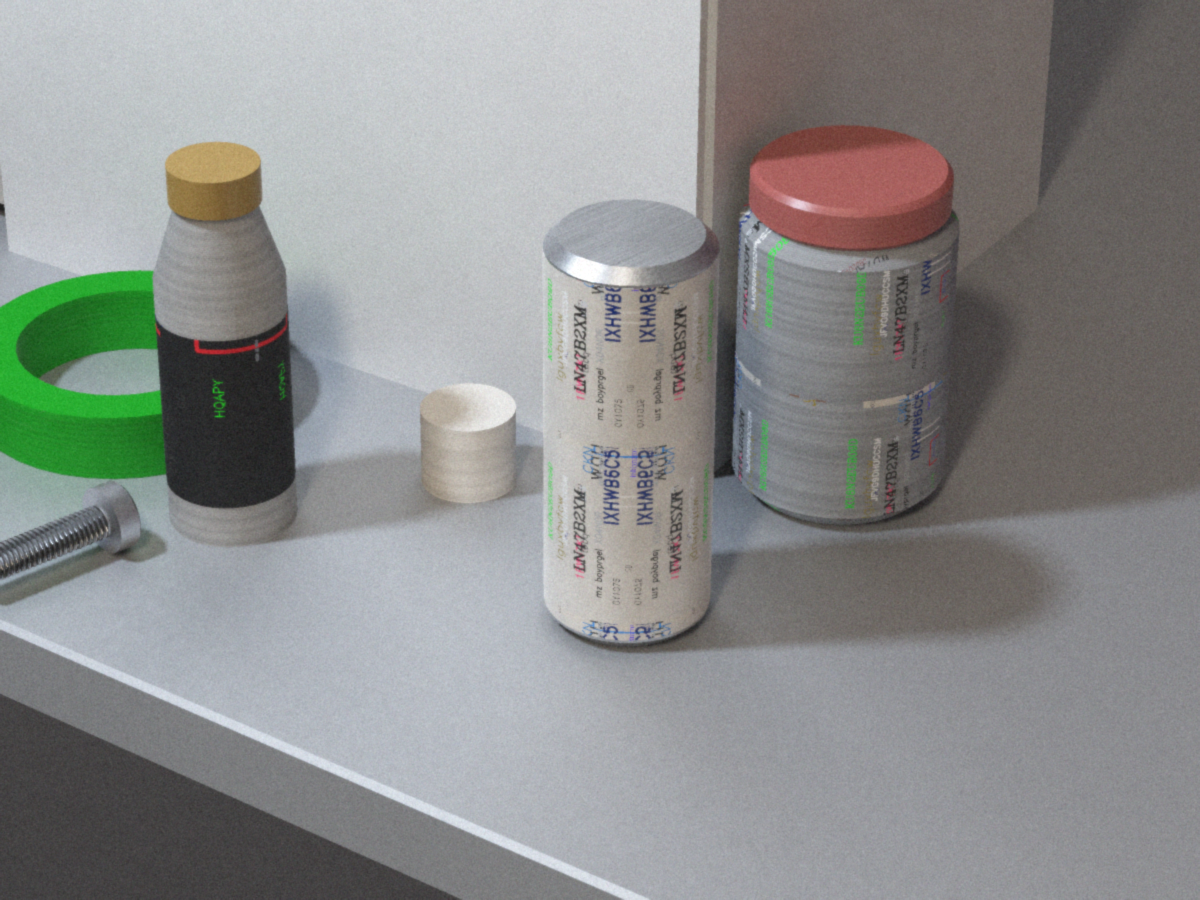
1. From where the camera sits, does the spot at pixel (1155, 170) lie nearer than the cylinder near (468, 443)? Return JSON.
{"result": false}
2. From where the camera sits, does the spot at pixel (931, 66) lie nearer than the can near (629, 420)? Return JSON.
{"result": false}
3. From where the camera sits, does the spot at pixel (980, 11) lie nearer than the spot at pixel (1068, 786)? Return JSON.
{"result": false}
